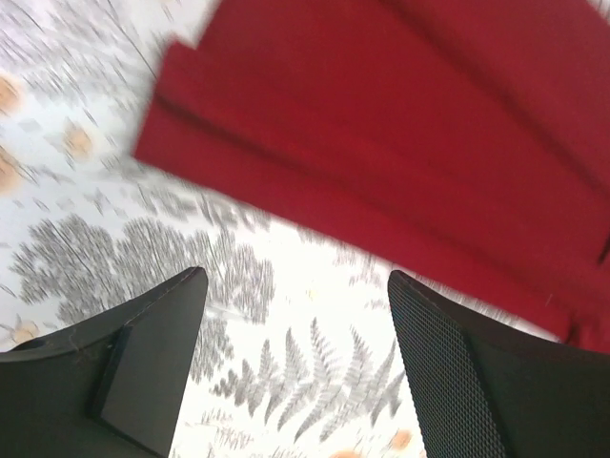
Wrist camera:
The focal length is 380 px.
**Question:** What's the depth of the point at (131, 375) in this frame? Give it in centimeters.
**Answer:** 8.6 centimeters.

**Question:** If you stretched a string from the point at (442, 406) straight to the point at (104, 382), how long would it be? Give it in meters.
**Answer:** 0.079 meters.

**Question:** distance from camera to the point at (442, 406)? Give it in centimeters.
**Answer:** 9.3 centimeters.

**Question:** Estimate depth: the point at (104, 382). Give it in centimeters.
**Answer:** 7.4 centimeters.

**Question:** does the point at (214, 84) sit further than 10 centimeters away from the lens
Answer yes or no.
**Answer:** Yes.

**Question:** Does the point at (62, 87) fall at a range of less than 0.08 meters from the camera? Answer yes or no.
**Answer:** No.

